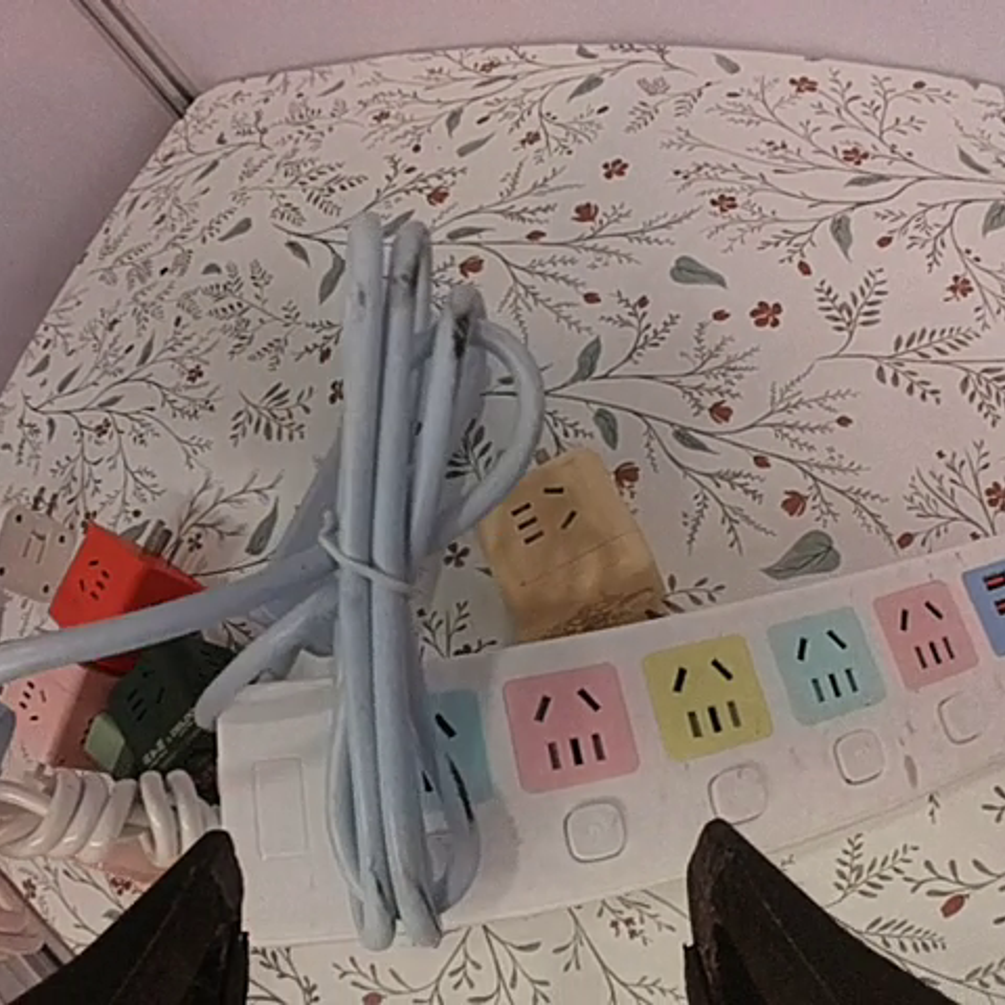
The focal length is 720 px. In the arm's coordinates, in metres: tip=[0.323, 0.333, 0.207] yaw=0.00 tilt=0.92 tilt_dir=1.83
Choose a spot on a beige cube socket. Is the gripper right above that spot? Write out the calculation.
Beige cube socket: pixel (562, 543)
Spot straight below the gripper: (573, 843)
Error right in the image ~ -0.007 m
Error up in the image ~ 0.104 m
Image right, in the arm's axes = (cos(yaw), sin(yaw)) = (cos(0.00), sin(0.00)) = (1.000, 0.000)
Image up, in the arm's axes = (-sin(yaw), cos(yaw)) = (0.000, 1.000)
Move = error right * image right + error up * image up = -0.007 * (1.000, 0.000) + 0.104 * (0.000, 1.000) = (-0.007, 0.104) m
Goal = tip + move = (0.323, 0.333) + (-0.007, 0.104) = (0.316, 0.437) m
Distance to move = sqrt((-0.007)**2 + 0.104**2) = 0.104 m
Lined up (within 0.02 m)? 0.104 >= 0.02, so no
